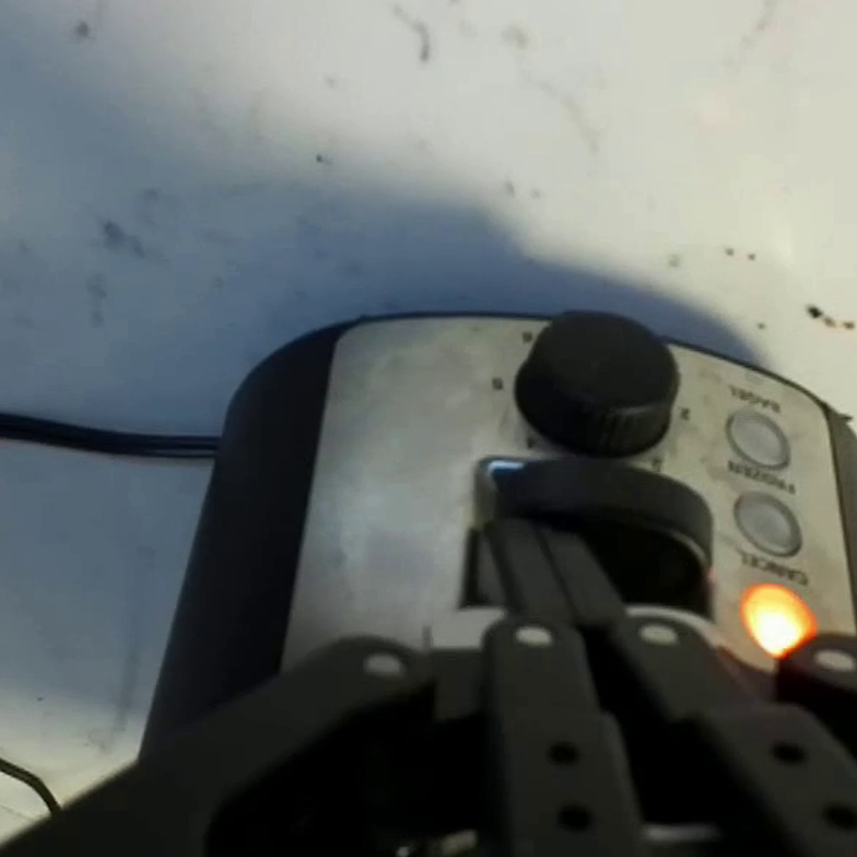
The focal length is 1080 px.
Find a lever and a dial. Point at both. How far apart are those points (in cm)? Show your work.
Lever: pixel (648, 499), depth ≈ 17.7 cm
Dial: pixel (599, 381), depth ≈ 19.2 cm
Difference across the image ≈ 2.1 cm
Depth difference = 19.2 - 17.7 = 1.5 cm
Straight-line distance = sqrt(difference across the image^2 + depth difference^2) = sqrt(2.1^2 + 1.5^2) = 2.6 cm
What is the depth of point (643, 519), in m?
0.176
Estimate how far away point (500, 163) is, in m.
0.205
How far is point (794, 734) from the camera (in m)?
0.100
